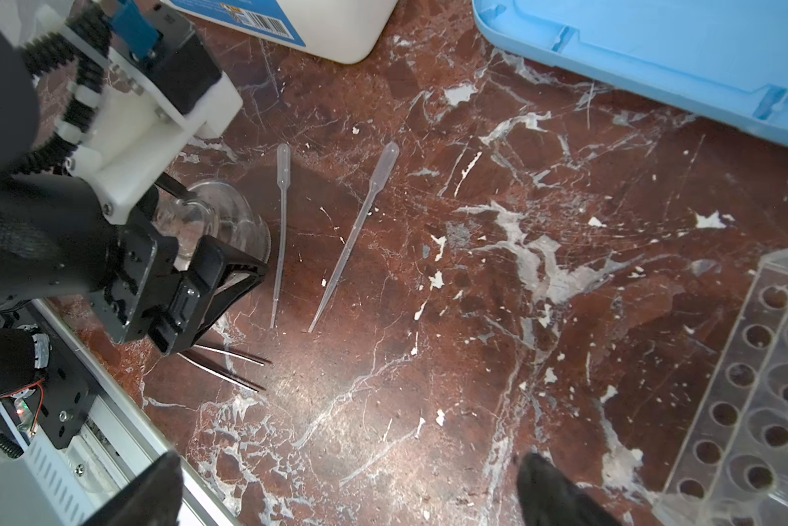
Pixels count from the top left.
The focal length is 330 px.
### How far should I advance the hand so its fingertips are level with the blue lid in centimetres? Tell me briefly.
Still 14.8 cm.

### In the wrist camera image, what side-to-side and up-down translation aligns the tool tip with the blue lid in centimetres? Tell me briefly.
20.4 cm to the right and 11.0 cm up, roughly.

